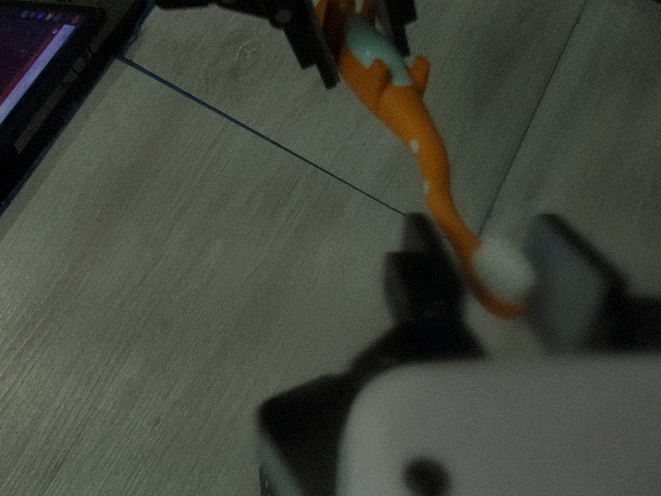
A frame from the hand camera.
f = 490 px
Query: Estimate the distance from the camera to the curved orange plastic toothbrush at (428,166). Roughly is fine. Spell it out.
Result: Seventeen centimetres
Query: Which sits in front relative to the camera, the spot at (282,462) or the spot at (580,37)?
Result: The spot at (282,462)
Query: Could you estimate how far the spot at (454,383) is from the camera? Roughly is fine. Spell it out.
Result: Eight centimetres
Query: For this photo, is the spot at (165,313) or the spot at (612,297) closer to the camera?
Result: The spot at (612,297)
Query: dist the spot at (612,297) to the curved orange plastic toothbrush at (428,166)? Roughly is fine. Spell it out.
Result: Seven centimetres
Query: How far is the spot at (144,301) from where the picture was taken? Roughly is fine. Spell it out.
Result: Thirty-three centimetres
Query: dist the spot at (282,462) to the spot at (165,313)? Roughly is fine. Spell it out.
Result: Twenty-six centimetres
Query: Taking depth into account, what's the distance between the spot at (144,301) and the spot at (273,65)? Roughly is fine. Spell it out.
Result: Twenty centimetres
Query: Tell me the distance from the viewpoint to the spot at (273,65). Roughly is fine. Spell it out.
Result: Thirty-eight centimetres
